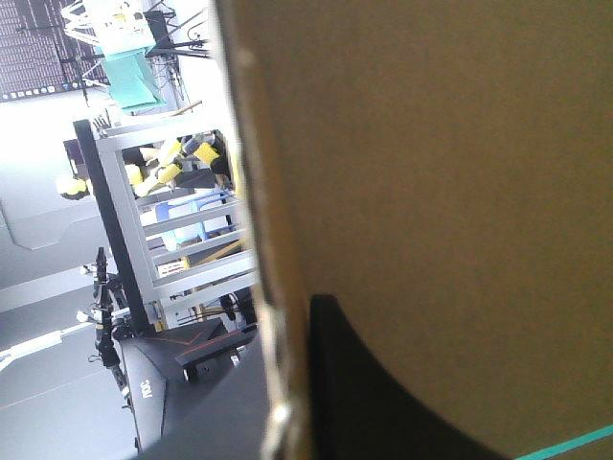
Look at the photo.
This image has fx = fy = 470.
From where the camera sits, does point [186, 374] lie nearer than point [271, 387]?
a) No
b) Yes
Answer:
a
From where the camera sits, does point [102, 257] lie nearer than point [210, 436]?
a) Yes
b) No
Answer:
b
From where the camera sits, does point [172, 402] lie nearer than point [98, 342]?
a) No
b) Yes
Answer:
b
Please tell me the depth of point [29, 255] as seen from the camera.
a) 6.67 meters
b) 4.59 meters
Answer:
b
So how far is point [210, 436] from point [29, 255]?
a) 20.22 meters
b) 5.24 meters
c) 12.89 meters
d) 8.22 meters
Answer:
b
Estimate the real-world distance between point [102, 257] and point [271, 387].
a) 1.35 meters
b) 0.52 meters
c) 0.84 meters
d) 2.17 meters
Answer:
d
